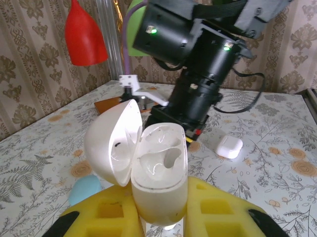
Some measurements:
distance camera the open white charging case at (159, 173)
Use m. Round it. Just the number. 0.07
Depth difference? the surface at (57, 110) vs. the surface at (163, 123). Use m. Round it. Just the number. 0.51
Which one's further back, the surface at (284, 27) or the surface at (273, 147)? surface at (284, 27)
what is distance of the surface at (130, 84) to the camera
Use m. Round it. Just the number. 0.27
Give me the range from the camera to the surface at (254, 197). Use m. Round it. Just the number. 0.29
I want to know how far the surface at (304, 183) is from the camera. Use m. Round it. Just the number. 0.30
